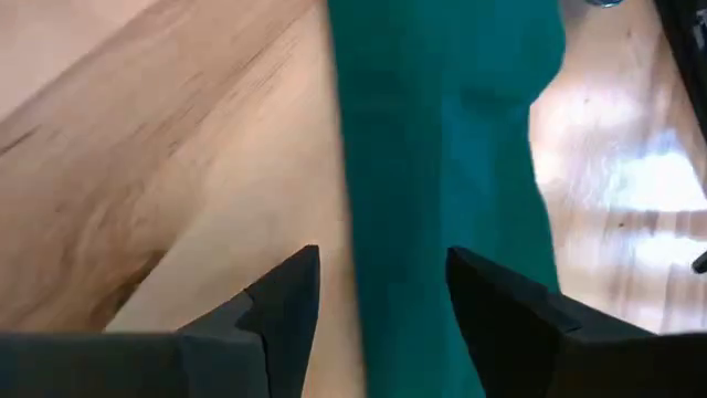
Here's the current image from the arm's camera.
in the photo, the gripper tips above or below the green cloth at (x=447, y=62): below
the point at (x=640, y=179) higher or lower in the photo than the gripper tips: higher
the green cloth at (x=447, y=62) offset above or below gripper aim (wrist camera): up 60 millimetres
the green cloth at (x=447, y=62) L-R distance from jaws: right 30 millimetres
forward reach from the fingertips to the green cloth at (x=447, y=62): 74 millimetres
